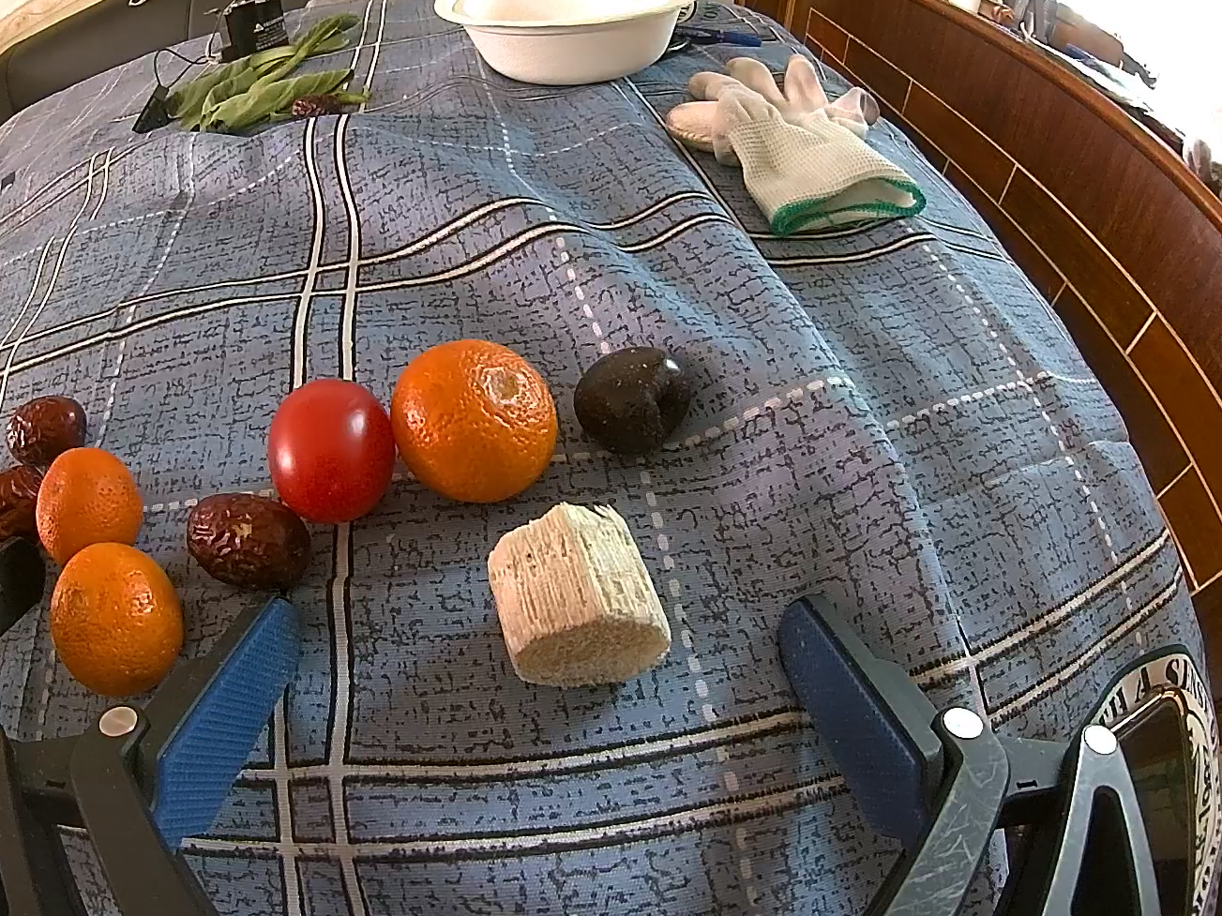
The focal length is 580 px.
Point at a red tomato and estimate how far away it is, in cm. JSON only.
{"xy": [332, 450], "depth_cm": 10.8}
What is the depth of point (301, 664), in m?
0.105
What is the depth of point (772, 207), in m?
0.189
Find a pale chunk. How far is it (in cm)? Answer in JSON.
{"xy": [572, 586], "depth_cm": 8.8}
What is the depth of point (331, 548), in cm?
12.1
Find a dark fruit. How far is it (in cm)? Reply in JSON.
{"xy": [634, 396], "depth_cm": 12.5}
